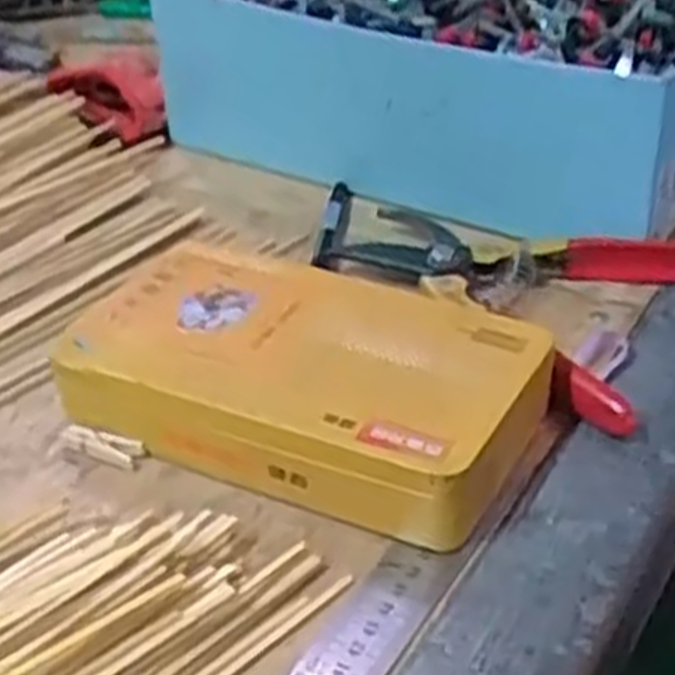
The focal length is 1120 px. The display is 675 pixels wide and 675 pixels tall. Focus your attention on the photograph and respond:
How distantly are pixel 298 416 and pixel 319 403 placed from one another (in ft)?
0.035

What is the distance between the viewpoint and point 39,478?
0.452m

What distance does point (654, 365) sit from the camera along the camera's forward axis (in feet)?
1.634

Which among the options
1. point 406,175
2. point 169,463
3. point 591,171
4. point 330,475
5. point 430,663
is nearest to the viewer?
point 430,663

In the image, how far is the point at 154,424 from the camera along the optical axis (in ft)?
1.465

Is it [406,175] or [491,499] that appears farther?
[406,175]

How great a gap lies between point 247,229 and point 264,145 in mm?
67

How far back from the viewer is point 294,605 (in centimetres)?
38.7

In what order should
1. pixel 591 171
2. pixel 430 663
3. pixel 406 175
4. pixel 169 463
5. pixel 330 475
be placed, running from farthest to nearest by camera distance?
1. pixel 406 175
2. pixel 591 171
3. pixel 169 463
4. pixel 330 475
5. pixel 430 663

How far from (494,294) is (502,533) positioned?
0.499 ft

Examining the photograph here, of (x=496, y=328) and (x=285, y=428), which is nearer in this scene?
(x=285, y=428)

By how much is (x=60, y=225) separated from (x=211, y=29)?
134mm

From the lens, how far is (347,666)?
0.367 metres

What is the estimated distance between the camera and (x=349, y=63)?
586mm

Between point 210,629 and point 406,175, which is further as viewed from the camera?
point 406,175

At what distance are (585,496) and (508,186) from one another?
22.4cm

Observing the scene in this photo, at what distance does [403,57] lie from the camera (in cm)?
56.3

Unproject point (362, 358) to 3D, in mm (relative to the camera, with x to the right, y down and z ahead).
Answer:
(10, 8, 438)

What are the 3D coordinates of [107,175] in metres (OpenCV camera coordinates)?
(-0.125, -0.088, 0.642)

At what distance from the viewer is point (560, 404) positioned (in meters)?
0.470

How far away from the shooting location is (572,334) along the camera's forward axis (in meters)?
0.529

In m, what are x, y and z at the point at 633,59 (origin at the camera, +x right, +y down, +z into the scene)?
(0.151, -0.142, 0.574)

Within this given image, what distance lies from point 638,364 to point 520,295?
69mm
